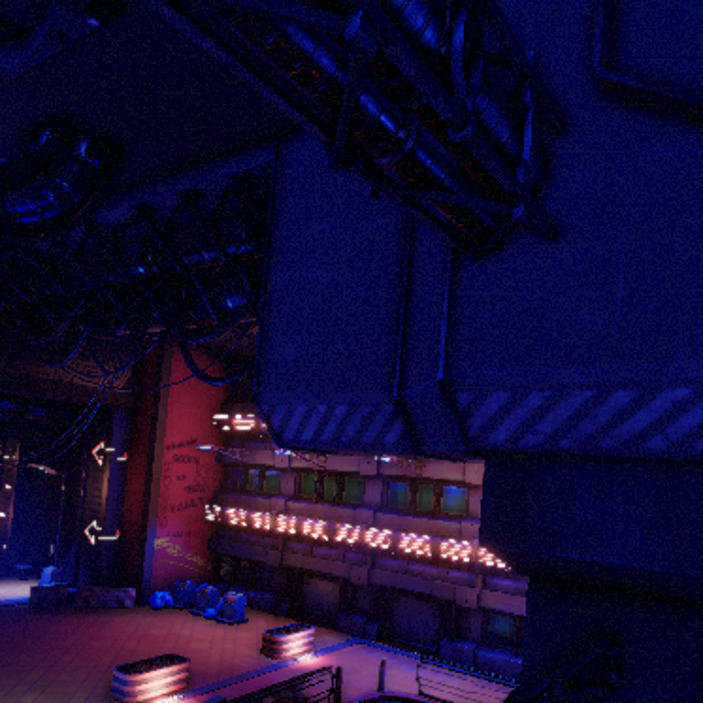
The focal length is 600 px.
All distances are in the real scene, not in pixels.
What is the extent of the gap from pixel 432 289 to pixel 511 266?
128cm

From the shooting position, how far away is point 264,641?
20.8 metres

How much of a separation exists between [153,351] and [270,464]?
25.8 ft

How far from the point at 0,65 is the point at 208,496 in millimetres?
25271

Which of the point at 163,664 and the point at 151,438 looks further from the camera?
the point at 151,438

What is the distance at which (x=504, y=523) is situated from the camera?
679 centimetres

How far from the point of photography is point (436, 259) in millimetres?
7603

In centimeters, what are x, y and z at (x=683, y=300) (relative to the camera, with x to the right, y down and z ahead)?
(296, -41, 546)

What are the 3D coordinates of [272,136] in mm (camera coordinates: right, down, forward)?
(-1351, -3586, 11207)

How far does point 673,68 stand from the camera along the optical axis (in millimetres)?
6022

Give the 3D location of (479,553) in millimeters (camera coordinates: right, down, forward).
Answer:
(4776, 7544, 21367)

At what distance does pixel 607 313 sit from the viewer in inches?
229

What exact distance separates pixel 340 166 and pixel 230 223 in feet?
28.5

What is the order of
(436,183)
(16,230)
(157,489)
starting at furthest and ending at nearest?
(157,489), (16,230), (436,183)

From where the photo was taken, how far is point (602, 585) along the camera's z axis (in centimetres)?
630

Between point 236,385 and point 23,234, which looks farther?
point 236,385

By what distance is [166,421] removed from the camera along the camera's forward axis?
94.8 feet

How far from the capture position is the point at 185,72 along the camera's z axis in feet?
31.9

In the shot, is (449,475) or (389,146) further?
(449,475)

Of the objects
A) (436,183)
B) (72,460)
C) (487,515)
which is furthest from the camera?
(72,460)

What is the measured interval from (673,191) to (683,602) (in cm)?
407

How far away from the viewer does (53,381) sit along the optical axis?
26.6 meters

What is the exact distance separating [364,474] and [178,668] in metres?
11.2
